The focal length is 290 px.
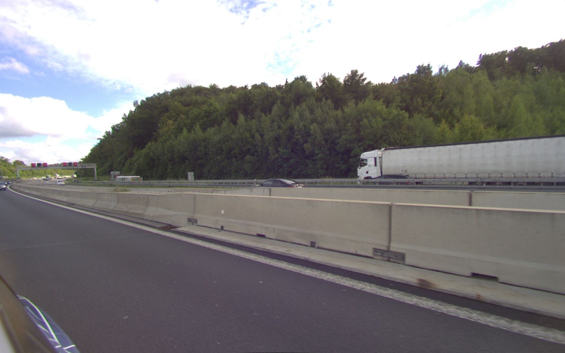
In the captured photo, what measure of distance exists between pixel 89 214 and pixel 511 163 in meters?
27.7

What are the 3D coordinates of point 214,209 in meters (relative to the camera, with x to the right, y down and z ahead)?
(-1.75, 0.92, 8.12)

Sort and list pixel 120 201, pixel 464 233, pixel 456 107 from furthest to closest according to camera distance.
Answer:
pixel 456 107
pixel 120 201
pixel 464 233

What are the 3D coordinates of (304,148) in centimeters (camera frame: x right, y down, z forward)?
(442, -448, 4979)

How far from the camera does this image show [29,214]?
1352 centimetres

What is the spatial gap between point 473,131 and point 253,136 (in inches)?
1474

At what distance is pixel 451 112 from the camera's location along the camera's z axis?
166ft

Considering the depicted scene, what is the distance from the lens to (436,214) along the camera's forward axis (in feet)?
14.1

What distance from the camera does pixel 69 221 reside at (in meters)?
10.7

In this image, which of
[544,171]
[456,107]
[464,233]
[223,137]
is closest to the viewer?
[464,233]

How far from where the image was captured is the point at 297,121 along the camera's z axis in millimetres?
51801

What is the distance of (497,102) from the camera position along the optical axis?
2260 inches

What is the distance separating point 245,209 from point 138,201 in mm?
6666

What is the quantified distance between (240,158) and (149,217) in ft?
168

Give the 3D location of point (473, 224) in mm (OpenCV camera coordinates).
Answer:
(2662, 646, 4003)

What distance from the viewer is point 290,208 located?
623 cm

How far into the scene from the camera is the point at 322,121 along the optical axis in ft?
168

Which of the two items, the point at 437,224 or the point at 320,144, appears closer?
the point at 437,224

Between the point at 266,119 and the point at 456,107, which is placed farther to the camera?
the point at 266,119

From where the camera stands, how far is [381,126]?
40459 mm

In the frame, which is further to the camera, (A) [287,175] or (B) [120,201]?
(A) [287,175]

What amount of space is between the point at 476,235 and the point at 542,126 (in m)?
63.3

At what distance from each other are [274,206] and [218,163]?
6045cm
